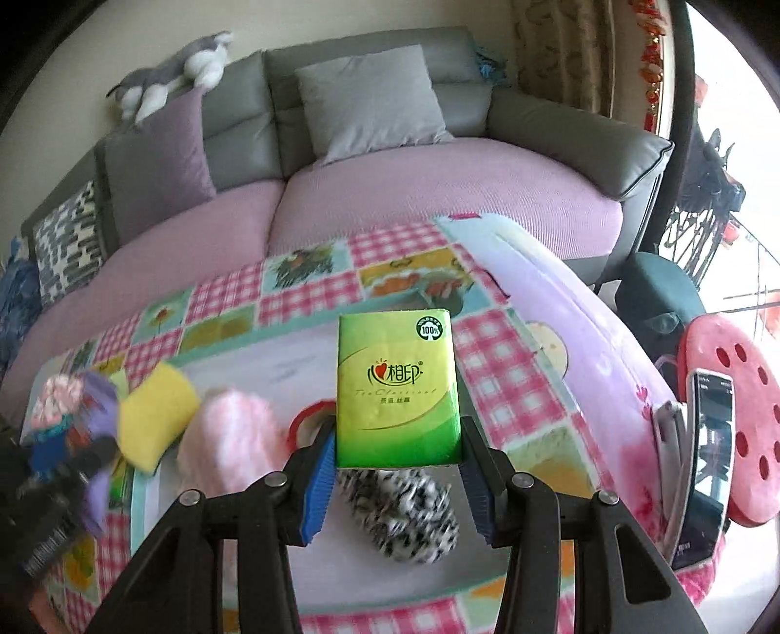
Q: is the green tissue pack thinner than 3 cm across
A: No.
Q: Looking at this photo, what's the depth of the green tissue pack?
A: 11.2 cm, roughly.
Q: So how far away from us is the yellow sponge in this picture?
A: Roughly 19.7 cm.
